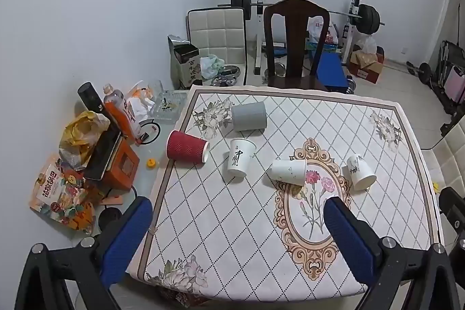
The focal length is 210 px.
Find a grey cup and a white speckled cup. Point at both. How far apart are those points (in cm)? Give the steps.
Grey cup: at (249, 117), depth: about 61.6 cm
White speckled cup: at (289, 171), depth: about 50.5 cm
Offset across the image: about 17.1 cm
Depth offset = 61.6 - 50.5 = 11.1 cm
Straight-line distance = sqrt(offset across the image^2 + depth offset^2) = sqrt(17.1^2 + 11.1^2) = 20.4 cm
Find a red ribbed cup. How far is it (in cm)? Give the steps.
Pixel: (186, 149)
Opposite edges: (185, 162), (190, 135)
Size in the image = sqrt((190 - 185)^2 + (162 - 135)^2) = 27 px
True size: about 7.9 cm
Distance from the camera = focal length * true size / size in the image = 210 * 7.9 / 27 = 61.4 cm
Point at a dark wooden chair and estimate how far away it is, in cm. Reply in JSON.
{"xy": [296, 42], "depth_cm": 119.9}
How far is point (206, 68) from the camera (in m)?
1.28
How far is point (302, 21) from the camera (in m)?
1.10
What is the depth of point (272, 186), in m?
0.55
